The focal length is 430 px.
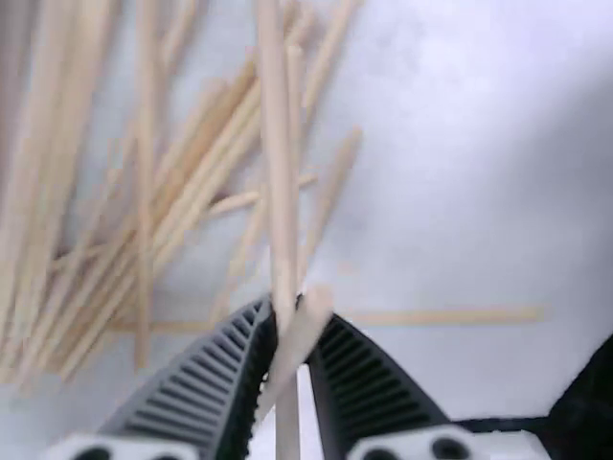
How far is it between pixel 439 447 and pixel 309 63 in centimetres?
12.5

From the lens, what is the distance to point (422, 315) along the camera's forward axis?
193mm

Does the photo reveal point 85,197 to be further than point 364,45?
Yes

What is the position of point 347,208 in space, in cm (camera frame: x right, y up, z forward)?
(1.6, 0.9, 17.4)

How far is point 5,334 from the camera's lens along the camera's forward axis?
0.669 ft

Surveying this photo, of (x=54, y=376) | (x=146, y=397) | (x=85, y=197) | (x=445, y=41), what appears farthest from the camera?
(x=54, y=376)

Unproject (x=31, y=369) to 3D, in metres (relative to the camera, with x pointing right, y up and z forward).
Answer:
(-0.135, -0.068, 0.212)

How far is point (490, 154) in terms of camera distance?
0.164m

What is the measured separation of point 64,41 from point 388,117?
0.117 m

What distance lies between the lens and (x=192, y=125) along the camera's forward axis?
0.532 feet

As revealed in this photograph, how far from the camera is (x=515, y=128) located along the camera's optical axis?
0.525 ft

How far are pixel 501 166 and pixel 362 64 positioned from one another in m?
0.066

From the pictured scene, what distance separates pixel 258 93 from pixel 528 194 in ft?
0.363

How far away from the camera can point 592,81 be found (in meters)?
0.153

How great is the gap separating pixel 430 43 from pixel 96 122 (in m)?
0.124

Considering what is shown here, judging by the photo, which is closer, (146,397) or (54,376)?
(146,397)

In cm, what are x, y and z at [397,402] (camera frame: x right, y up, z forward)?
(1.9, -3.5, 9.0)

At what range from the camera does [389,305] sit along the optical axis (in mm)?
192

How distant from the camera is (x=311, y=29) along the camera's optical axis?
0.148 metres

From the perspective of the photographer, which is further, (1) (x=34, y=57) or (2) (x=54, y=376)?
(2) (x=54, y=376)

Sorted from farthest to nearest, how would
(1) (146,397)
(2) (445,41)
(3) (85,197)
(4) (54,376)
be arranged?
(4) (54,376) > (3) (85,197) > (2) (445,41) > (1) (146,397)

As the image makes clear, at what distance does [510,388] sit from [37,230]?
0.737 feet

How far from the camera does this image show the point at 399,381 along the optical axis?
0.312 feet
